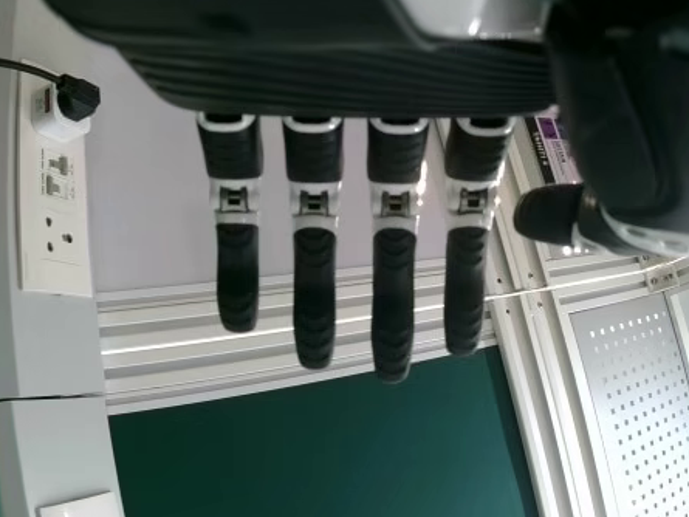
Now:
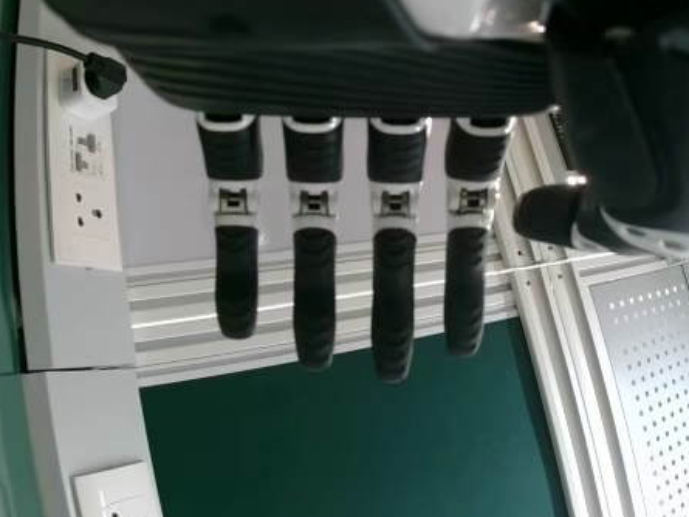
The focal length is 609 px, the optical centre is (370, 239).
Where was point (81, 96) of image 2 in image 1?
[53, 118]
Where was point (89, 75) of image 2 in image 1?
[61, 96]
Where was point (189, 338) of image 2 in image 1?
[162, 365]
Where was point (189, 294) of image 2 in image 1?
[163, 321]
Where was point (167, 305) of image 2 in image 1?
[139, 332]
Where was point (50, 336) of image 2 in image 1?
[16, 364]
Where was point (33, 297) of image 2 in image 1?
[0, 324]
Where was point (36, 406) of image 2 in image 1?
[2, 435]
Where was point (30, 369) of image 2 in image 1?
out of view
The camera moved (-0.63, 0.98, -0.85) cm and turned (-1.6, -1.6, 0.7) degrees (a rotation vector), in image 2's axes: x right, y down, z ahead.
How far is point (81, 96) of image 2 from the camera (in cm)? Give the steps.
Match in image 1: (53, 118)
Lens distortion: too large to triangulate
Depth by eye ≈ 42.5 cm
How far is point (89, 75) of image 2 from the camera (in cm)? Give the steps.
Match in image 1: (61, 96)
Lens distortion: too large to triangulate
Depth by eye ≈ 42.3 cm
